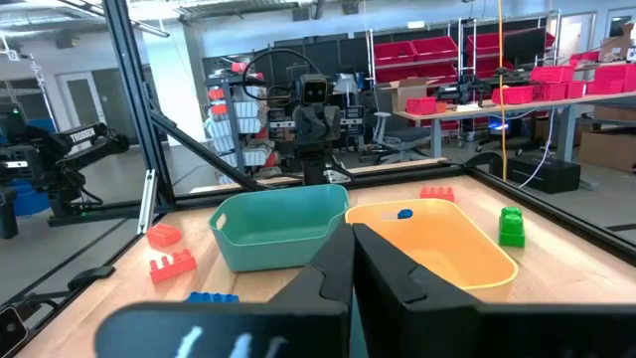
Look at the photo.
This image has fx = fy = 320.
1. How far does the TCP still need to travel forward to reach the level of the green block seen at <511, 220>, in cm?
29.5 cm
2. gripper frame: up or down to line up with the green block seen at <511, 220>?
down
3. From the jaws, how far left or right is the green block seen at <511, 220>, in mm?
right 253 mm
